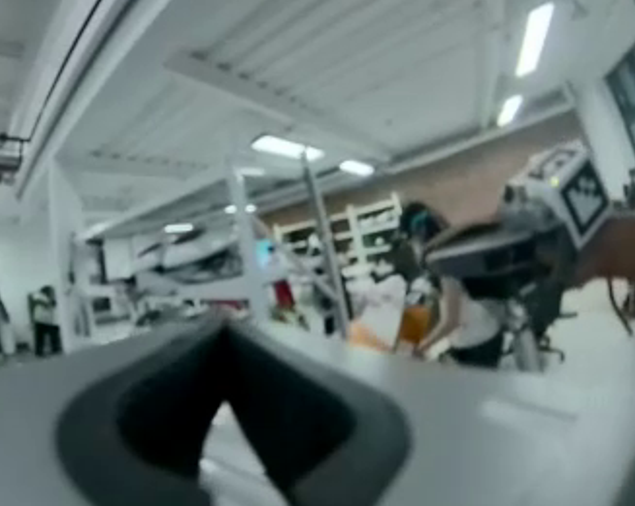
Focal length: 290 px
Q: Guess how far the spot at (430, 113) is from the lens. Give it in m.
A: 3.76 m
Q: Guess how far the spot at (78, 86) is from the lens. Give it in m.
A: 1.31 m
Q: Guess how far the spot at (39, 332) is from the lens. Give it in m.
A: 3.47 m
Q: Guess how far the spot at (212, 92) is from the lens. Give it in m.
A: 1.70 m
